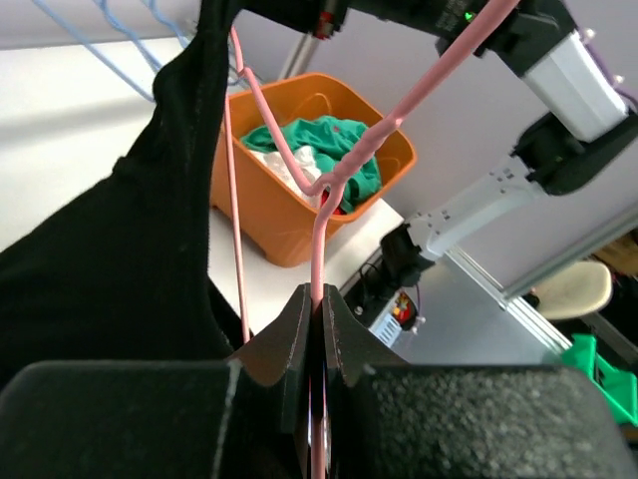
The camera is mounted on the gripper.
From the point at (502, 361), how far is the point at (110, 64) (meters)? Digits only. 0.976
Depth to the point at (110, 64), please. Answer in meters. Digits only. 0.742
How much deeper does the point at (502, 361) sit in the image than the point at (525, 136) (meters)? Digits only. 0.278
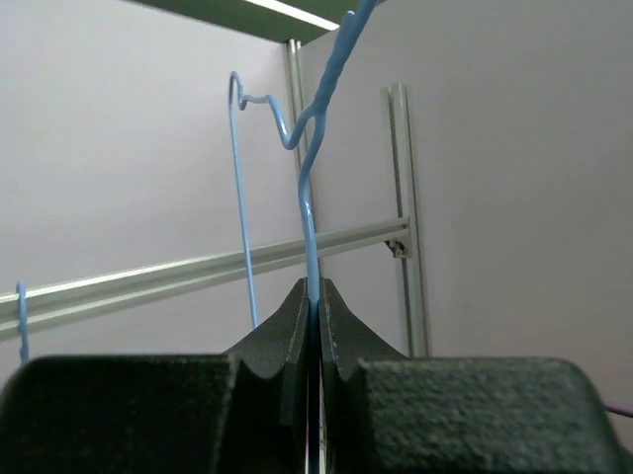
From the point at (616, 25), how far is the point at (101, 113) (meters)? Digits only. 0.757
Depth to the point at (556, 288), please. Answer in meters. Digits only. 0.589
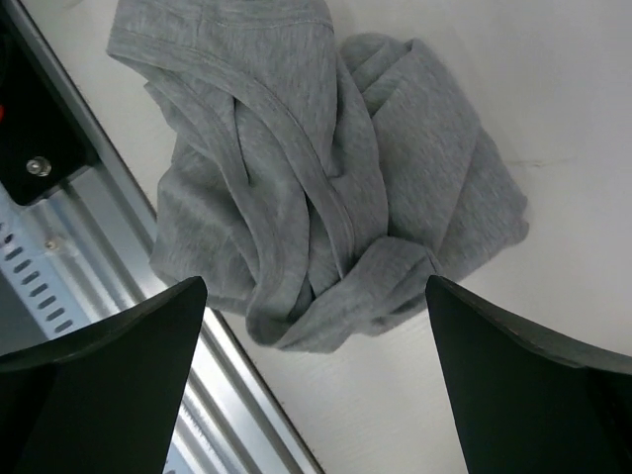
From the point at (567, 123), how far is the point at (18, 299) (meters)? Digits only. 0.406
Depth to the point at (125, 159), please. Answer in meters. Digits only. 0.269
